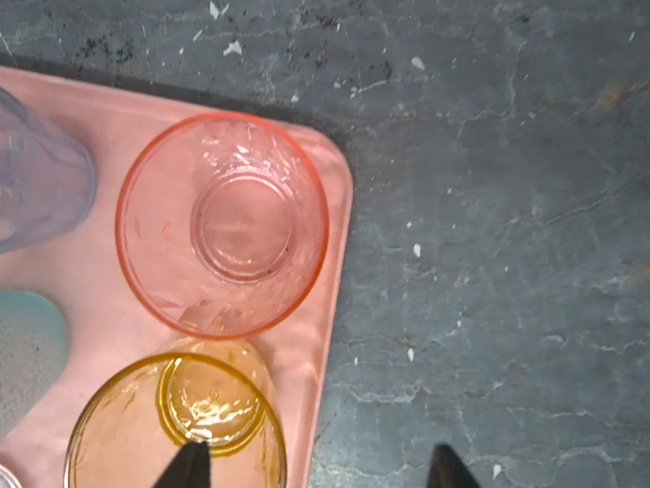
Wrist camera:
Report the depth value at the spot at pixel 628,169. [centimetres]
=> 29.1 cm.
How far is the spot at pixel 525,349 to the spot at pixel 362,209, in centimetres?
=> 12.4 cm.
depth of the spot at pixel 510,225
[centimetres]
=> 28.9 cm.
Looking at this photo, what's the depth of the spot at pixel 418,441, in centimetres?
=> 29.1 cm.
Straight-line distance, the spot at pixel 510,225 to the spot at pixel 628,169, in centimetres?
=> 8.1 cm.
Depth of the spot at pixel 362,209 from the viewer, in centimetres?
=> 28.4 cm.
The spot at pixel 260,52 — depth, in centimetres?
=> 27.7 cm.
